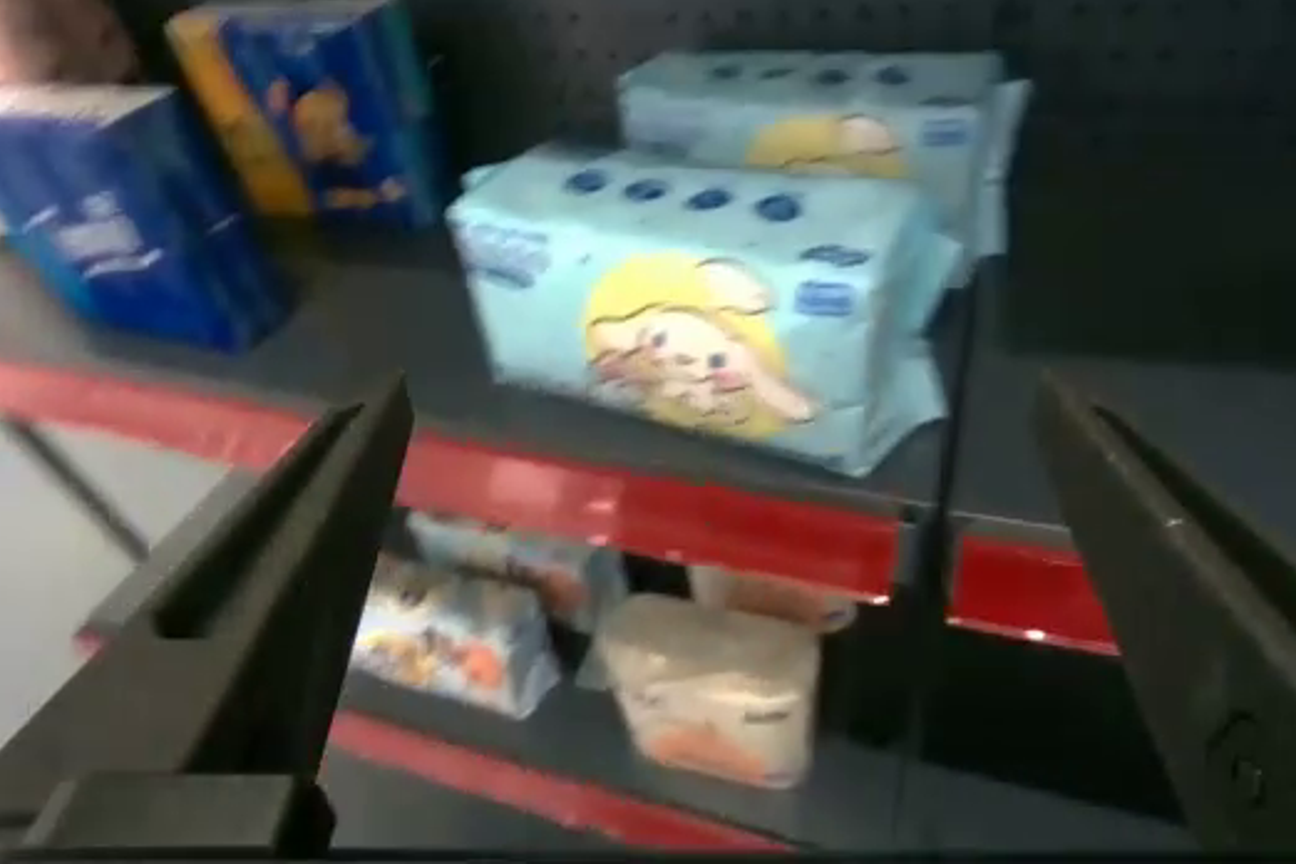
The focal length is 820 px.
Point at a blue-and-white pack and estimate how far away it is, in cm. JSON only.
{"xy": [706, 296], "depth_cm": 32.7}
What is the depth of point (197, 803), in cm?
6.3
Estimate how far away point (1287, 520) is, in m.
0.317
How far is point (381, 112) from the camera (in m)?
0.556
